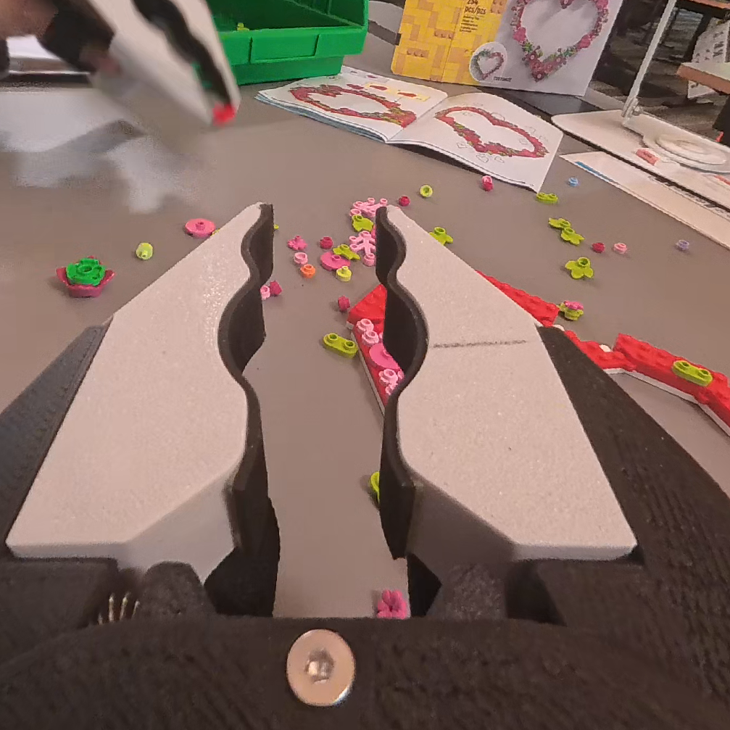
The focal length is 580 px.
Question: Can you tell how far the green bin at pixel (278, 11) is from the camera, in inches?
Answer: Somewhere near 23.1 inches.

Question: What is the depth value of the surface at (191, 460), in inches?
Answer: Maybe 3.0 inches.

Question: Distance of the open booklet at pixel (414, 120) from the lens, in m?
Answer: It's 0.497 metres away.

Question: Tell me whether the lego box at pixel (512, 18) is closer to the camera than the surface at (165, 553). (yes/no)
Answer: No.

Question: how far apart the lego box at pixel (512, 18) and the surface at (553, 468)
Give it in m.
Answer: I get 0.645 metres.

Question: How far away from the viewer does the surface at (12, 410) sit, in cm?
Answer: The depth is 7.9 centimetres.

